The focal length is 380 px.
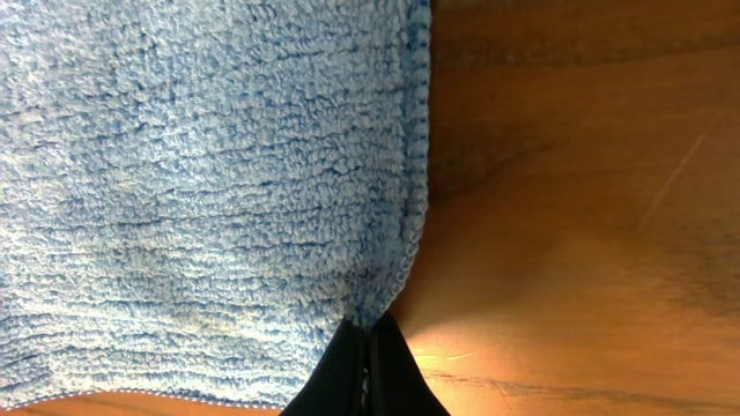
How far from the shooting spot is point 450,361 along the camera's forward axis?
98 mm

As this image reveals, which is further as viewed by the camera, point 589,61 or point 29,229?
point 29,229

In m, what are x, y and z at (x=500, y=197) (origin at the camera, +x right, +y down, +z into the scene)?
(0.028, -0.002, 0.077)

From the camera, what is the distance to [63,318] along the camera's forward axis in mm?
105

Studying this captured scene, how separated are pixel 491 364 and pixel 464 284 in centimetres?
2.5

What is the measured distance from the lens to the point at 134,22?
7.1cm

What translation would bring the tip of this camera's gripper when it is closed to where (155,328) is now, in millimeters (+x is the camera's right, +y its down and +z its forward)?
(-56, -2, 5)

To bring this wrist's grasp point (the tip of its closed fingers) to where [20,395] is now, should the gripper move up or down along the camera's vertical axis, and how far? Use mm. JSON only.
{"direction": "down", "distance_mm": 28}

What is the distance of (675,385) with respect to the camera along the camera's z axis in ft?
0.290

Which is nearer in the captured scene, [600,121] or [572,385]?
[600,121]

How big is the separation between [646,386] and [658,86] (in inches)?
2.82

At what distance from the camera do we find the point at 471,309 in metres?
0.090

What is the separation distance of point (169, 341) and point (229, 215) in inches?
1.80

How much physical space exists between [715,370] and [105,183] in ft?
0.477

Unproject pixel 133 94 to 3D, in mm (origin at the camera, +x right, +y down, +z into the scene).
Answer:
(-47, -23, 76)

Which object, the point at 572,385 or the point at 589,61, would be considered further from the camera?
the point at 572,385

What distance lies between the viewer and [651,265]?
7.7cm

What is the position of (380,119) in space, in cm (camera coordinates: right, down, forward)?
(0.3, -1.6, 7.1)

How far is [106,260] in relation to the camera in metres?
0.093

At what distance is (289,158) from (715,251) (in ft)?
0.285

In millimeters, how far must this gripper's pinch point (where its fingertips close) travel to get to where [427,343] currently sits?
16

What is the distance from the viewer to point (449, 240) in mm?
83

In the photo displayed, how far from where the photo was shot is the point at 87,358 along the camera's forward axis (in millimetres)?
110

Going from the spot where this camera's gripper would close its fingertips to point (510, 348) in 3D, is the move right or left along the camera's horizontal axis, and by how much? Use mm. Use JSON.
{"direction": "right", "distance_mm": 36}

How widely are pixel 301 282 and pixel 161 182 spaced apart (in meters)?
0.038
